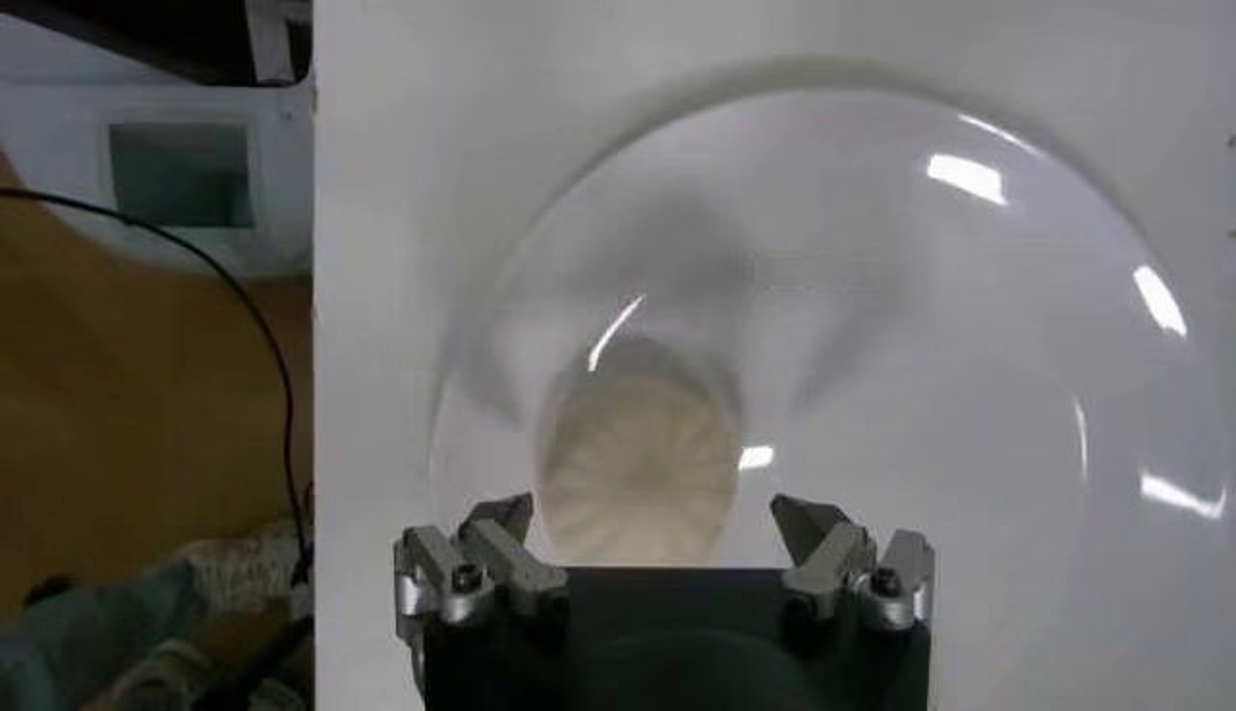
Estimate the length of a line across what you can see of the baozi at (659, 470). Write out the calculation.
Actual size ≈ 8.4 cm
Edge pixels: (541, 470), (736, 470)
Size in the image = 736 - 541 = 195 px
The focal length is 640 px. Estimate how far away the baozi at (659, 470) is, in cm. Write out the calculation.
Depth = focal length × actual size / size in the image = 640 × 8.4 / 195 = 27.6 cm
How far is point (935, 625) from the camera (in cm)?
28.3
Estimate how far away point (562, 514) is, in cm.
28.0
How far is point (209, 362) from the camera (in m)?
1.061
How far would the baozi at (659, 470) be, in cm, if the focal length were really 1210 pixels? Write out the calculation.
Depth = focal length × actual size / size in the image = 1210 × 8.4 / 195 = 52.1 cm
